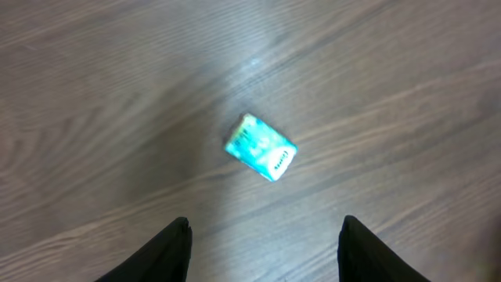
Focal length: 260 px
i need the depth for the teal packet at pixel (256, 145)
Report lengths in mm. 289 millimeters
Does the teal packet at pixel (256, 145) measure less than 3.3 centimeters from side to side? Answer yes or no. no
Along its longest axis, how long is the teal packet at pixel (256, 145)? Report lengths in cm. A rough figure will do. 8 centimeters
